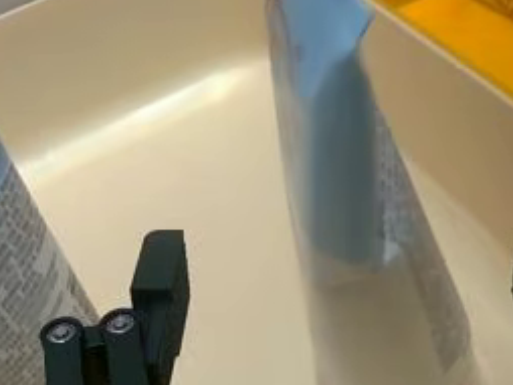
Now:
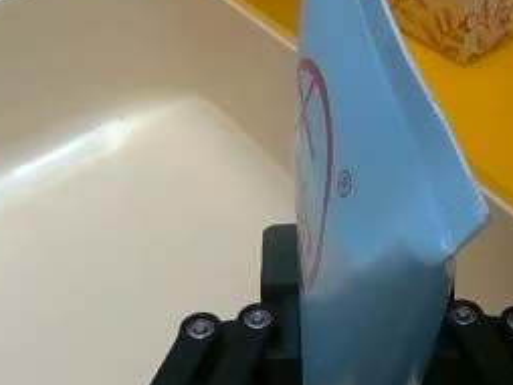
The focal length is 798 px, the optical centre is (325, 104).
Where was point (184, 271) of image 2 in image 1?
[273, 196]
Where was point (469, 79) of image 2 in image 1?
out of view
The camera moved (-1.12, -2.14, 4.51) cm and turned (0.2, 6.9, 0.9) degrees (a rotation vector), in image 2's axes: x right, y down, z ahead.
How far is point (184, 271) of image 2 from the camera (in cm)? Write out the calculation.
Same point in image 1: (273, 196)
Lens distortion: small
With the camera's turn undone = (273, 196) rotated by (-0.2, -6.9, -0.9) degrees = (177, 202)
Disparity in y = 202 - 271 = -69 px
Pixels from centre = 202 - 104 = 98 px
Depth = (focal length * move down - pixels from centre * move ahead) / disparity = (798 * (-2.14) - 98 * 4.51) / (-69) = (-1707.72 - 441.98) / (-69) = -2149.7 / (-69) = 31.2 cm
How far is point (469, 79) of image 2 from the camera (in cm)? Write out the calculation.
Same point in image 1: out of view, so can't triangulate
Estimated depth ~ 36.8 cm
